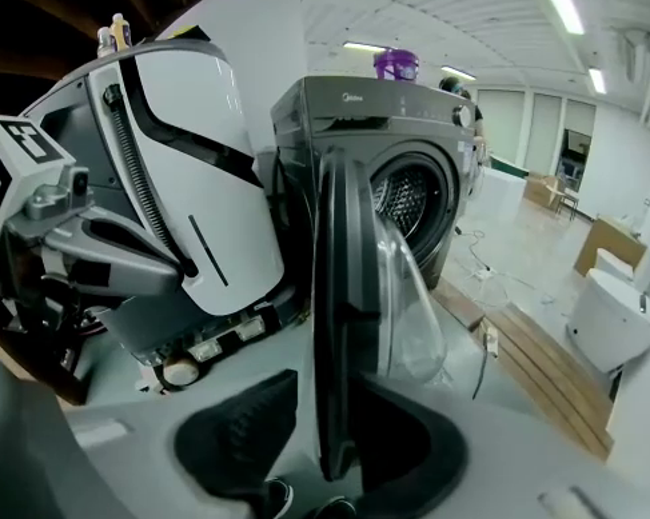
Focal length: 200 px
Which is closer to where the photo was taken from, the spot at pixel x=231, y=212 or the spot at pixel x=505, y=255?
spot at pixel x=231, y=212
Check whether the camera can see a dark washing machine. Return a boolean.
True
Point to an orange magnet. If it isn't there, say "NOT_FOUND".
NOT_FOUND
